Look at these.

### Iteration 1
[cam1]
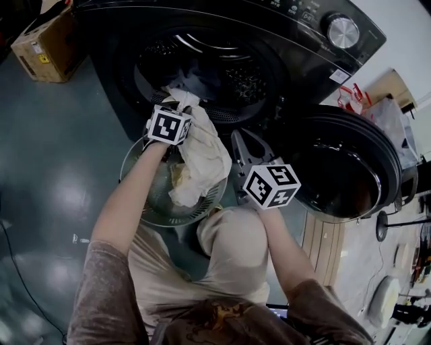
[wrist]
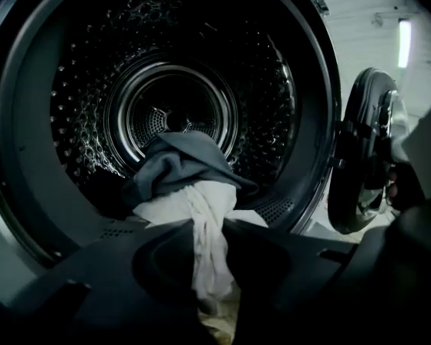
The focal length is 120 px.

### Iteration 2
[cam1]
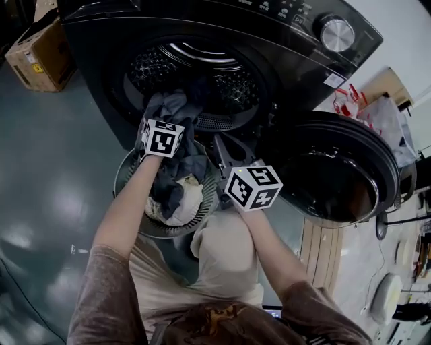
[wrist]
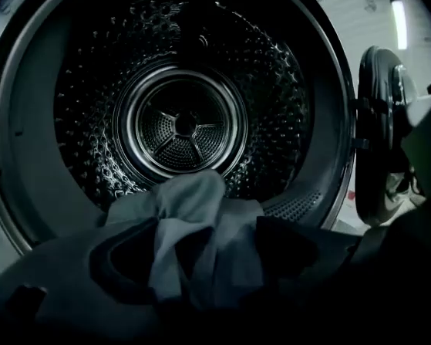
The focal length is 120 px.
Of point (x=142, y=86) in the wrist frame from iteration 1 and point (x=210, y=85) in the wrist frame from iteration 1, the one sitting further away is point (x=210, y=85) in the wrist frame from iteration 1.
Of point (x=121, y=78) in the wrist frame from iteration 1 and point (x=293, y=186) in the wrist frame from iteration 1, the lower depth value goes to point (x=293, y=186) in the wrist frame from iteration 1.
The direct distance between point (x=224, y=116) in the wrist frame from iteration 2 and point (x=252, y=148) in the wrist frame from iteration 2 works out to 0.203 meters.
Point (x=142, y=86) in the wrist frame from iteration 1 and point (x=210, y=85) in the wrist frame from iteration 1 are 0.297 meters apart.
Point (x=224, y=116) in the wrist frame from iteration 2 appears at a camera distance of 0.518 meters.
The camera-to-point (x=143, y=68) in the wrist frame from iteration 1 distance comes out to 0.300 meters.
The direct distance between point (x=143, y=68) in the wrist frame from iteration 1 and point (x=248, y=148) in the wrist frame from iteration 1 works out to 0.556 meters.
